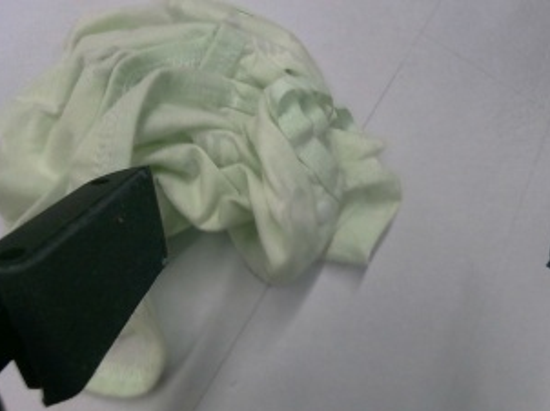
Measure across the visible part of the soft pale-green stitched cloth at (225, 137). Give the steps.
Real size ≈ 14.9 cm
Endpoints: (20, 94), (393, 173)
Apparent size = √((393 − 20)² + (173 − 94)²) = 381 px
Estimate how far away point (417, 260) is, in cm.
18.2
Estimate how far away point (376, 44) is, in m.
0.215
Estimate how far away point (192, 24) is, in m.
0.160
